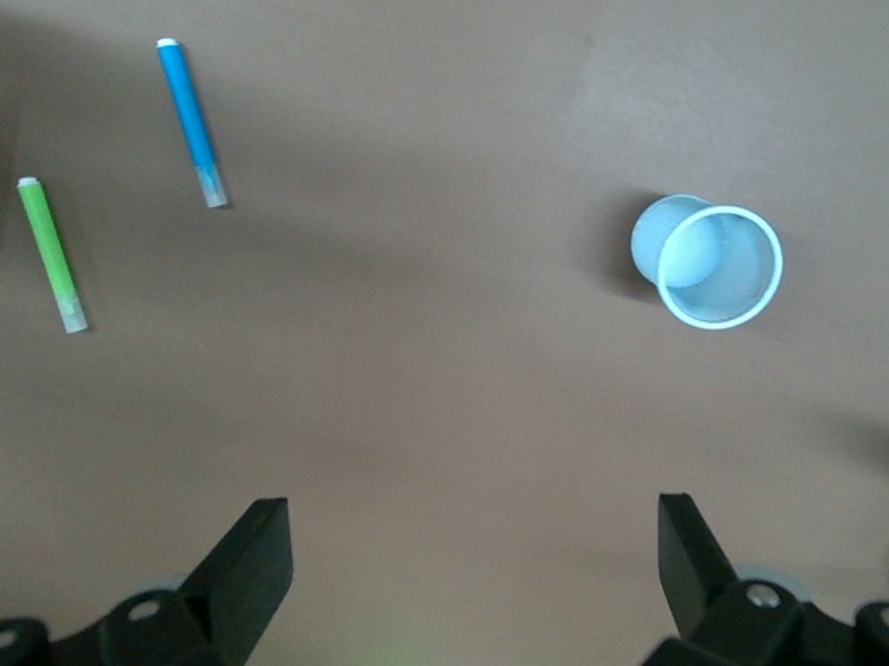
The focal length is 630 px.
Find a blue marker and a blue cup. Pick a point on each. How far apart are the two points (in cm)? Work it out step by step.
Blue marker: at (168, 50), depth: about 47.3 cm
Blue cup: at (712, 257), depth: about 52.4 cm
Offset in the image plane: about 45.6 cm
Depth offset = 52.4 - 47.3 = 5.1 cm
Total distance = sqrt(offset in the image plane^2 + depth offset^2) = sqrt(45.6^2 + 5.1^2) = 45.9 cm
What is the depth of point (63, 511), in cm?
58.4
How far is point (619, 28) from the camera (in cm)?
48.5
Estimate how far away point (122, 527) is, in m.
0.589
